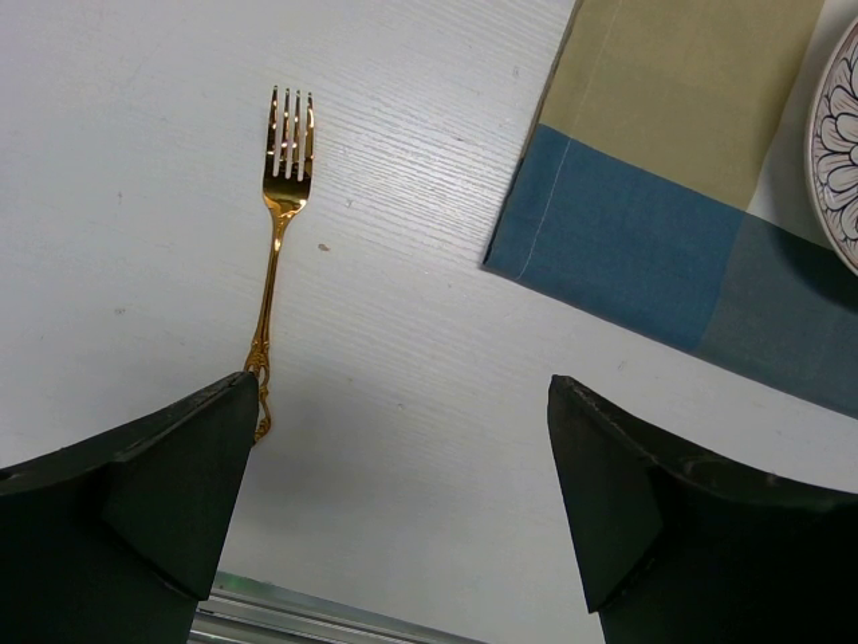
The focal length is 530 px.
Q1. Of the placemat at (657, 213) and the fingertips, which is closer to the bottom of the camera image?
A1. The fingertips.

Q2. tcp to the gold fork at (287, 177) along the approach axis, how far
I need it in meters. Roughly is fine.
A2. 0.17 m.

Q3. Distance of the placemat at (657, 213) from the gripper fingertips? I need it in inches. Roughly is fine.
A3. 10 in.

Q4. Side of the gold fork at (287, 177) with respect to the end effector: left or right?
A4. Left.

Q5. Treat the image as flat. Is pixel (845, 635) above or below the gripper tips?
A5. Below.

